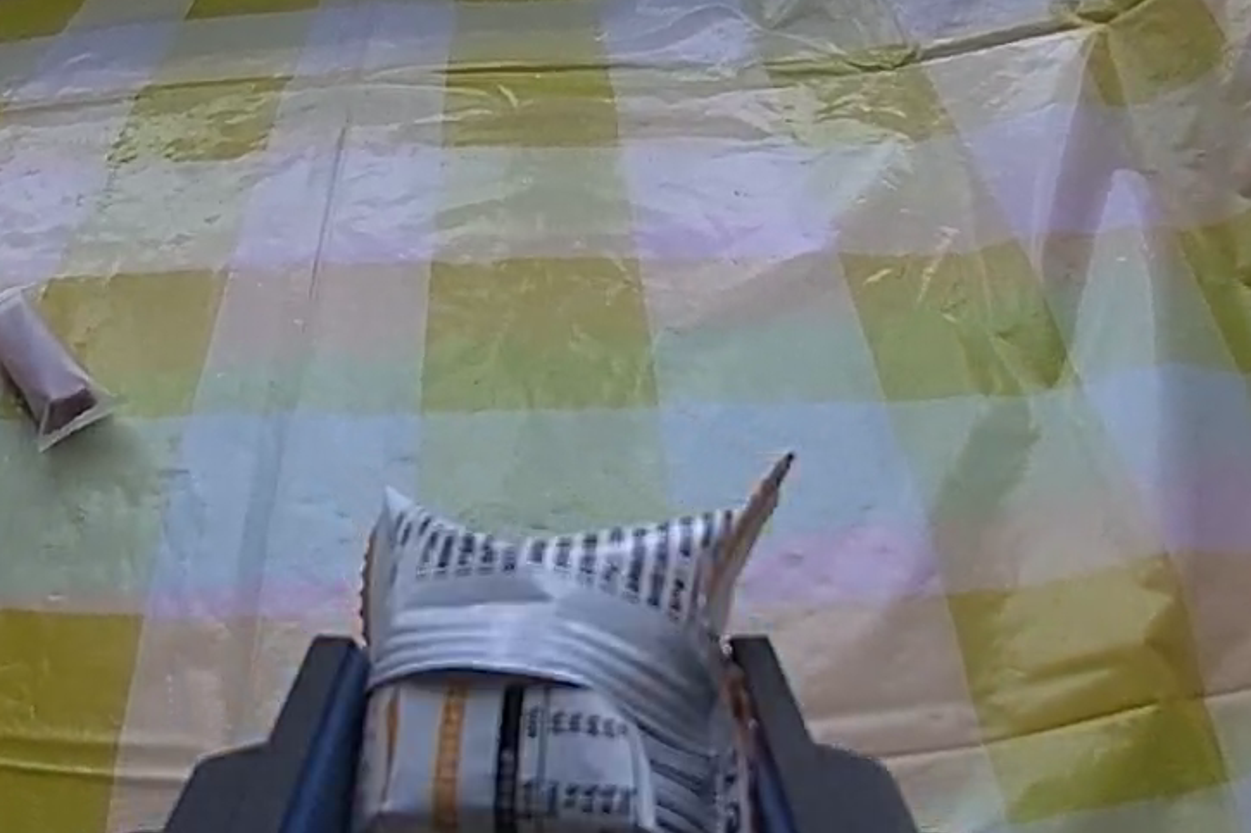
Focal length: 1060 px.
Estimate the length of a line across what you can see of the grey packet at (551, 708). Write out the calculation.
Actual size: about 3.8 cm
Edges: (366, 697), (734, 719)
Apparent size = sqrt((734 - 366)^2 + (719 - 697)^2) = 369 px
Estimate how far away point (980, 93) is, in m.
0.330
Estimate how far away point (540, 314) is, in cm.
27.1
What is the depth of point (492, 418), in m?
0.247
